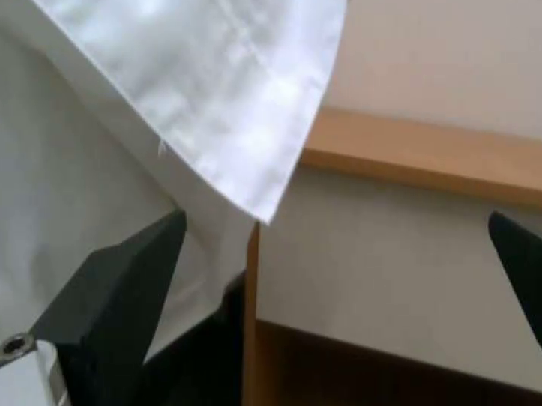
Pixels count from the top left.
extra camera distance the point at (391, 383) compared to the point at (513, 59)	5 inches
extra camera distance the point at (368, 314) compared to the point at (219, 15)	10 inches
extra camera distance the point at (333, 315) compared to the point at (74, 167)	8 inches
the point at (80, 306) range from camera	3 inches
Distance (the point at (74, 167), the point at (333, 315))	11 inches
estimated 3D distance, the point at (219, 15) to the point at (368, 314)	12 inches
